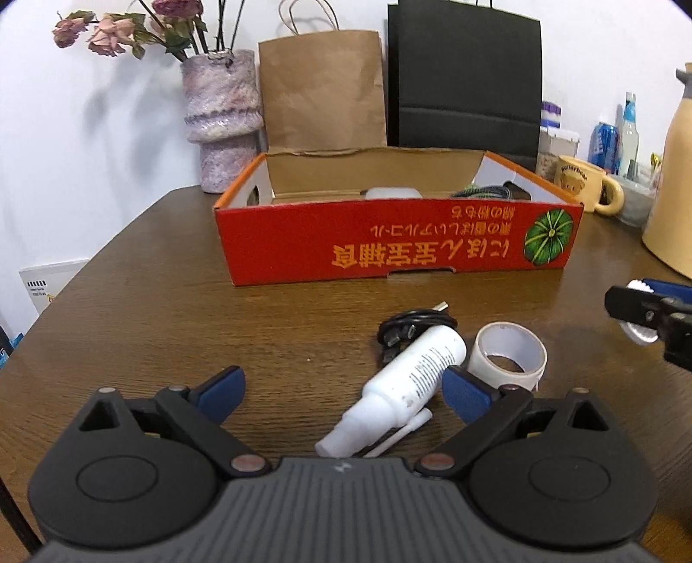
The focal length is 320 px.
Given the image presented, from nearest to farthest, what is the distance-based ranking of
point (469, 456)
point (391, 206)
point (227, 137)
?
1. point (469, 456)
2. point (391, 206)
3. point (227, 137)

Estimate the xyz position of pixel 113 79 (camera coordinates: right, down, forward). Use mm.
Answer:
(-489, -442, 439)

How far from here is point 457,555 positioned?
0.034 m

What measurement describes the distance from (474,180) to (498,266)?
23.2cm

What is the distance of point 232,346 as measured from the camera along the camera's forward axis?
20.7 centimetres

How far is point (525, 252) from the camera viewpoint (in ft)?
0.857

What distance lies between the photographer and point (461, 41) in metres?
0.364

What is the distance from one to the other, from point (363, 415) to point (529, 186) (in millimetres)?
331

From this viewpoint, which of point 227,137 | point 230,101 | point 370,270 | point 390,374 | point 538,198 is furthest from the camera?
point 227,137

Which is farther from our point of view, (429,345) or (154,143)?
(154,143)

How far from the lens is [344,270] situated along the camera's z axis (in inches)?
10.27

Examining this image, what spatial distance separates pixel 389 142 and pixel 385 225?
13.31 inches

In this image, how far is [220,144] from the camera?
1.481 feet

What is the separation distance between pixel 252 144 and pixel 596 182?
1.924 feet

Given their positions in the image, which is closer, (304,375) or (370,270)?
(304,375)

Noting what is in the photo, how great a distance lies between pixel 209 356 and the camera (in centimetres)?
19.9

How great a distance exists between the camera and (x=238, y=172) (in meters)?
0.486

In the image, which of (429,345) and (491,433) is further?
(429,345)

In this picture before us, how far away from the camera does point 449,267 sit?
0.872ft

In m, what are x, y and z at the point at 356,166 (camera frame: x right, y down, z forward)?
(0.017, -0.170, 0.427)

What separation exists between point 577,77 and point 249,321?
79.0cm

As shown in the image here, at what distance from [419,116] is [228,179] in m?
0.321

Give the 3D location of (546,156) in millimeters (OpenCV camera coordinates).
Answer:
(369, -242, 468)
